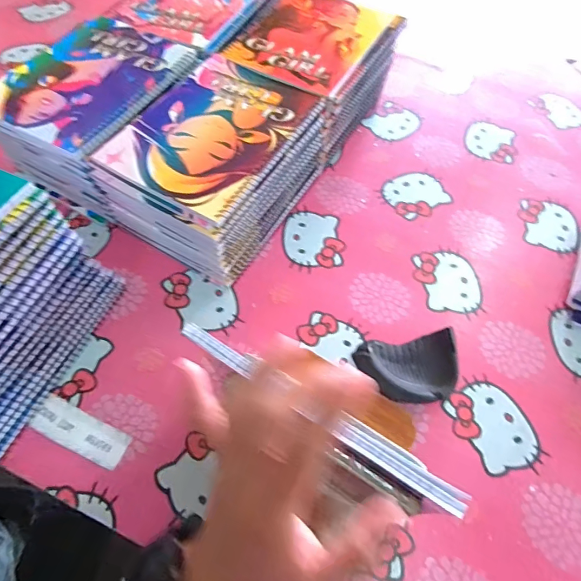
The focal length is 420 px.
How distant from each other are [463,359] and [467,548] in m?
0.166

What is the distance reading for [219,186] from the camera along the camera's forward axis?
39.1cm

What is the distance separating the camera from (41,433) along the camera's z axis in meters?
0.395

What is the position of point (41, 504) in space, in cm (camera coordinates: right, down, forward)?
(-47.0, 40.4, 83.4)

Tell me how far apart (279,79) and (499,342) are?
0.377m

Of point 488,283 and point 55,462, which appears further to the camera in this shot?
point 488,283

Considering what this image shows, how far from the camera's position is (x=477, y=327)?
451mm

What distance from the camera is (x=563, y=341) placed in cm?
44.3

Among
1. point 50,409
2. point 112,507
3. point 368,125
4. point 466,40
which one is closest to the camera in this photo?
point 112,507

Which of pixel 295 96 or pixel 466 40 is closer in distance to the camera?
pixel 295 96

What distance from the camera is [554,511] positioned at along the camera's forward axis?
1.210 feet

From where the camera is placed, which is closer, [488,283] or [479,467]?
[479,467]

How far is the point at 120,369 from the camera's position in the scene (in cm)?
42.6

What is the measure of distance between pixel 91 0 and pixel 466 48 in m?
0.684

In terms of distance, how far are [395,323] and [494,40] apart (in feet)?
2.038

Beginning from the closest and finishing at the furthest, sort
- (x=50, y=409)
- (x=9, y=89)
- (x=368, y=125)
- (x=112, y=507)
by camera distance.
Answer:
1. (x=112, y=507)
2. (x=50, y=409)
3. (x=9, y=89)
4. (x=368, y=125)

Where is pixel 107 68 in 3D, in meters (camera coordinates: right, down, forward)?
(-0.204, -0.248, 0.470)

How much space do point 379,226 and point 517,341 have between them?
20.1 centimetres

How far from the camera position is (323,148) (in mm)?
509

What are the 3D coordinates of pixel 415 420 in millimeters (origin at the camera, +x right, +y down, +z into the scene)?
(120, 123, 404)

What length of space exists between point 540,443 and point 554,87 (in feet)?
1.890

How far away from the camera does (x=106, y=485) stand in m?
0.378

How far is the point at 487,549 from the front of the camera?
357 mm
